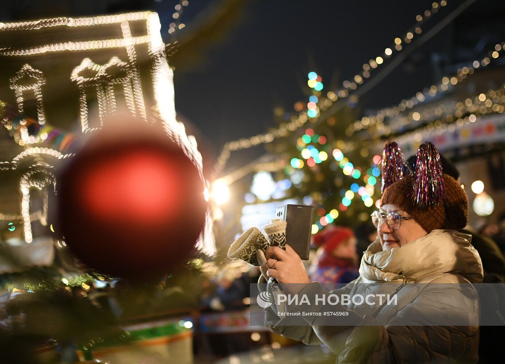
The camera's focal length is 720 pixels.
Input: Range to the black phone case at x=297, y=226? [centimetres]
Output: 177.4 centimetres
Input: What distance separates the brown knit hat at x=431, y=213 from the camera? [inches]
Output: 75.4 inches
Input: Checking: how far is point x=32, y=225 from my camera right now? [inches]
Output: 50.1 inches
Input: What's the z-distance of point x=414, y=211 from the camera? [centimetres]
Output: 190.6 centimetres
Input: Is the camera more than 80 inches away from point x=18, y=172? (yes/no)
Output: No
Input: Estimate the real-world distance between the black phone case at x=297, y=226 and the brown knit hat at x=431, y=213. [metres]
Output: 0.393 metres
